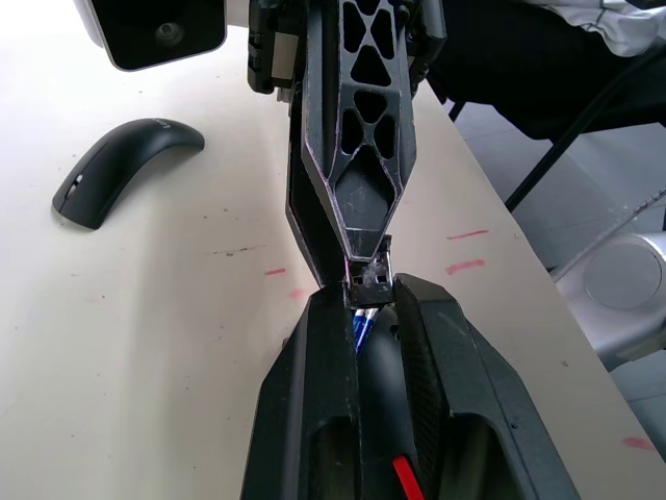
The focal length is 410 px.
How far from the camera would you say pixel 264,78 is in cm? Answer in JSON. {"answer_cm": 13.2}
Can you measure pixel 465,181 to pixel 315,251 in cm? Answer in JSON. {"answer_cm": 14.9}
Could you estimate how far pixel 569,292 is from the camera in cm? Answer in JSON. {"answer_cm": 38.2}
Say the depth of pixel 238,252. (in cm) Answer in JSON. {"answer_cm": 23.9}
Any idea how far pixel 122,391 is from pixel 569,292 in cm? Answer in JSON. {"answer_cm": 37.3}
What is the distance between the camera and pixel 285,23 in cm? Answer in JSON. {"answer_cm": 11.2}
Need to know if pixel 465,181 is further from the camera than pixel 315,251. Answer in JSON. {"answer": true}
